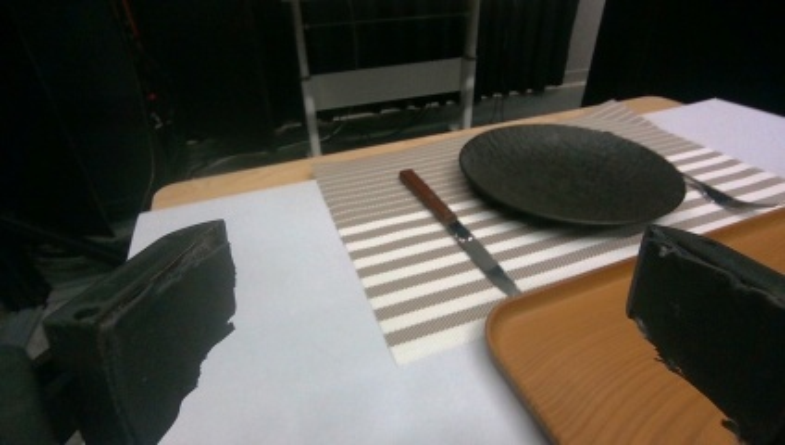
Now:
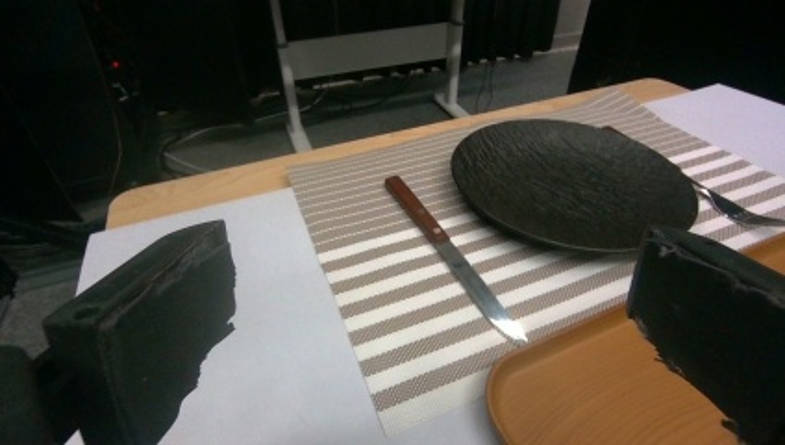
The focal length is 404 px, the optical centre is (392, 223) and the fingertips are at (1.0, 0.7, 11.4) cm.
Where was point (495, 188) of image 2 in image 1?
[500, 178]
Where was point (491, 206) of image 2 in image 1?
[497, 191]
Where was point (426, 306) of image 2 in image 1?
[434, 270]
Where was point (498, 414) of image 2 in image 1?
[498, 348]
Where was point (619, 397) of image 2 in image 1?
[609, 338]
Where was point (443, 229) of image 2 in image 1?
[452, 211]
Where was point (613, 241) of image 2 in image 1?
[608, 218]
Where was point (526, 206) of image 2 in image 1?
[529, 192]
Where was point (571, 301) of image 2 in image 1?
[567, 267]
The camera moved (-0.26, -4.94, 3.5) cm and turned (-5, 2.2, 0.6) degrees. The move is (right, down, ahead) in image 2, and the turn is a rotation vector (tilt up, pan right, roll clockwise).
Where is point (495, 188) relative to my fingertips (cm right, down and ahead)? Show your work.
In image 1: (500, 178)
Lens distortion: small
With the camera's turn undone = (500, 178) rotated by (5, -2.2, -0.6) degrees = (484, 141)
Disparity in y = 141 - 188 = -47 px
Pixels from centre = 141 - 223 = -82 px
Depth = (focal length * move down - pixels from centre * move ahead) / disparity = (404 * (-4.94) - (-82) * 3.5) / (-47) = (-1995.76 - (-287)) / (-47) = -1708.76 / (-47) = 36.4 cm
Right of the camera = (x - centre x) * depth / focal length = (495 - 392) * 36.4 / 404 = 9.3 cm
Down from the camera = (y - centre y) * depth / focal length = (188 - 223) * 36.4 / 404 = -3.2 cm
From the fingertips = (right, down, depth) - fingertips = (9.3, -3.2, 36.4) - (1.0, 0.7, 11.4) = (8.3, -3.9, 25.0) cm
Between the fingers? no
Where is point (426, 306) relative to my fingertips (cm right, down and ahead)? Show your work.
In image 1: (434, 270)
Lens distortion: small
With the camera's turn undone = (434, 270) rotated by (5, -2.2, -0.6) degrees = (418, 234)
Disparity in y = 234 - 306 = -72 px
Pixels from centre = 234 - 223 = 11 px
Depth = (focal length * move down - pixels from centre * move ahead) / disparity = (404 * (-4.94) - 11 * 3.5) / (-72) = (-1995.76 - 38.5) / (-72) = -2034.26 / (-72) = 28.3 cm
Right of the camera = (x - centre x) * depth / focal length = (426 - 392) * 28.3 / 404 = 2.4 cm
Down from the camera = (y - centre y) * depth / focal length = (306 - 223) * 28.3 / 404 = 5.8 cm
From the fingertips = (right, down, depth) - fingertips = (2.4, 5.8, 28.3) - (1.0, 0.7, 11.4) = (1.4, 5.1, 16.9) cm
Between the fingers? no
